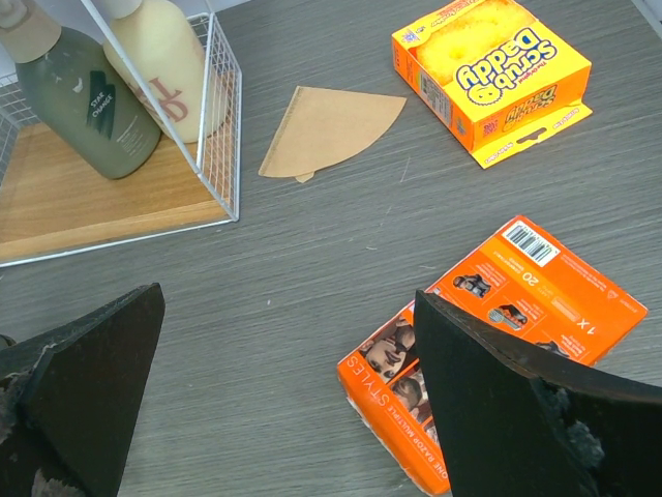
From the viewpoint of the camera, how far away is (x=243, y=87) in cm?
49.2

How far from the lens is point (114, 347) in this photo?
0.11 meters

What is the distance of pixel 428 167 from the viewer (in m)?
0.40

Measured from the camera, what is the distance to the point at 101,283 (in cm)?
41.4

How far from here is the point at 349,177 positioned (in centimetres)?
41.1

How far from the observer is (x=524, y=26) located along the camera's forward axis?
15.38 inches

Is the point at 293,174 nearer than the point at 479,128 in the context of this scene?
No

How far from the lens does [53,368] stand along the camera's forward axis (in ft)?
0.26

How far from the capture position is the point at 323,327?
0.35 m

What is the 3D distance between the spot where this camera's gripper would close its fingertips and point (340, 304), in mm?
213

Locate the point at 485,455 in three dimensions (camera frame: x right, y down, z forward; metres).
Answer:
(0.033, 0.044, 0.098)

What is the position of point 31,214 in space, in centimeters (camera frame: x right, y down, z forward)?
(-32.6, -3.7, 45.8)

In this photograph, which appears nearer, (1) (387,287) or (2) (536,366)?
(2) (536,366)

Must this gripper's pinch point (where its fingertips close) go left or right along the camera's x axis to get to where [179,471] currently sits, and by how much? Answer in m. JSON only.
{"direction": "left", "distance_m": 0.098}

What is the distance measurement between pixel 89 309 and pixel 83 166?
0.17 meters

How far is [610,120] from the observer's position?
385 millimetres

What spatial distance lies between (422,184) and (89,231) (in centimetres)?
32.6

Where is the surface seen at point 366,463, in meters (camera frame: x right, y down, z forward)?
(0.024, 0.146, 0.306)

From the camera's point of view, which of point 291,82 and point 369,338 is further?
point 291,82

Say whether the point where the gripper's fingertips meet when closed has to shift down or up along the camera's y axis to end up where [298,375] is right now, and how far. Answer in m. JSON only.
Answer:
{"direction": "down", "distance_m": 0.079}

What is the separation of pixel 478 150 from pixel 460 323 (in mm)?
306

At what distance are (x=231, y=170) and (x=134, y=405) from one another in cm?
33.0

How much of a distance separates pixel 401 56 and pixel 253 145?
0.540ft

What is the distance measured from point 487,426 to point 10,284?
19.66 inches

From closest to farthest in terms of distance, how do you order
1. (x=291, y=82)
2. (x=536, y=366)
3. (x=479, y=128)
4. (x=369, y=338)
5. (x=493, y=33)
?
(x=536, y=366) → (x=369, y=338) → (x=479, y=128) → (x=493, y=33) → (x=291, y=82)

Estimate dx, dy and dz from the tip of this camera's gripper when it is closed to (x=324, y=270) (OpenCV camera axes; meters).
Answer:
(0.009, 0.001, 0.227)

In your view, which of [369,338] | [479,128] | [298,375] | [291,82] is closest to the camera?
[369,338]
